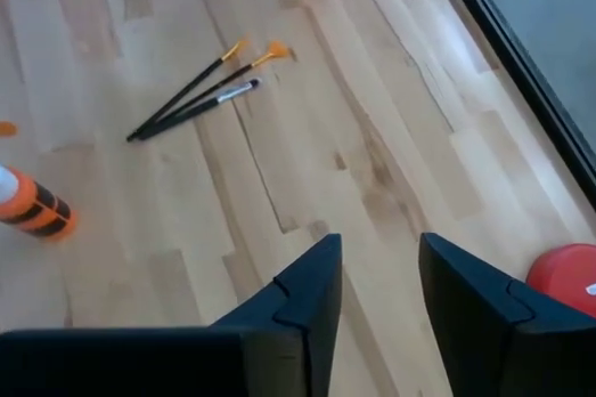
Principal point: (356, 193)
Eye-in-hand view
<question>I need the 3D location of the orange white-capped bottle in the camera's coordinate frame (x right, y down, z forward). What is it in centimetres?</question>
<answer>(-22.5, 1.3, 25.3)</answer>
